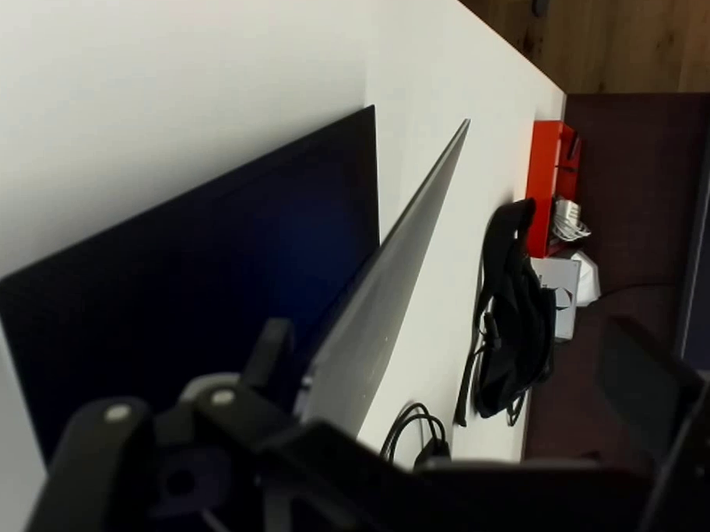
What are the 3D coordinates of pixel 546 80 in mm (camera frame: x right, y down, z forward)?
(359, -349, 1089)

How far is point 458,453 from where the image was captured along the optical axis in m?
0.872

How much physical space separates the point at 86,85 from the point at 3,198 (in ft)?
0.193

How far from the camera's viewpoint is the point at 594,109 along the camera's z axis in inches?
51.87

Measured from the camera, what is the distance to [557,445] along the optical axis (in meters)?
1.373

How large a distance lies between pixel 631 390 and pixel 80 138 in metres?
0.218

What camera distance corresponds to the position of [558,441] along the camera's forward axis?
4.497ft

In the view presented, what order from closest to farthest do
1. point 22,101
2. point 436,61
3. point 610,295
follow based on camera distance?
point 22,101 → point 436,61 → point 610,295

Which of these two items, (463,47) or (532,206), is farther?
(532,206)

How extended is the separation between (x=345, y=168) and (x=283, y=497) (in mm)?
340

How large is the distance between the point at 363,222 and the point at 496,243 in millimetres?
420

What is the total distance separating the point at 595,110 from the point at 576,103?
46mm

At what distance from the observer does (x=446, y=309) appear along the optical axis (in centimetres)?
71.7

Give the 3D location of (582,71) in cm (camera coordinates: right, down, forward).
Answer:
(60.3, -51.8, 154.6)

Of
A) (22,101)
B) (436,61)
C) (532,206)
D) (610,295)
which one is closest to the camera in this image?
(22,101)

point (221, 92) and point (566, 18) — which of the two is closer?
point (221, 92)

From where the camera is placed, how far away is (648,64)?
1487 millimetres

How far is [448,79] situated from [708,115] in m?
0.890

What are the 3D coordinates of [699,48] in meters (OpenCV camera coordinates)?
(0.845, -0.535, 1.442)

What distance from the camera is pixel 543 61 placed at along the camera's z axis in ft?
5.200

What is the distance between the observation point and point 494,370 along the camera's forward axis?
0.890 metres

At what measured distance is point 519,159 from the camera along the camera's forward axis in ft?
3.196

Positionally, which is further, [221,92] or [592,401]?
[592,401]
